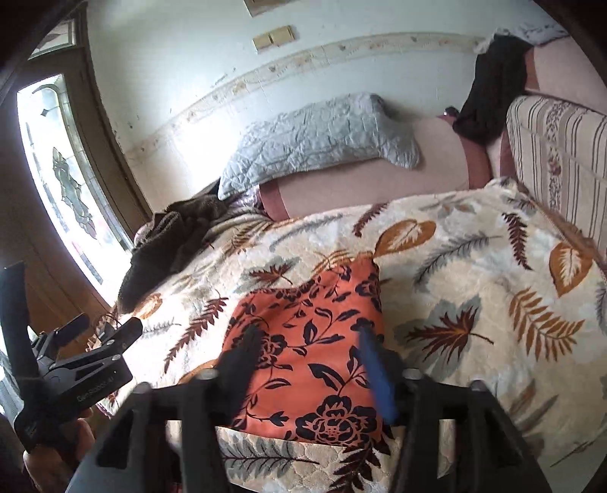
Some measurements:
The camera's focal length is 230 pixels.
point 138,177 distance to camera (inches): 42
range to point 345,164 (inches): 25
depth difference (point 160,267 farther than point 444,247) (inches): 10
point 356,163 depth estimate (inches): 25
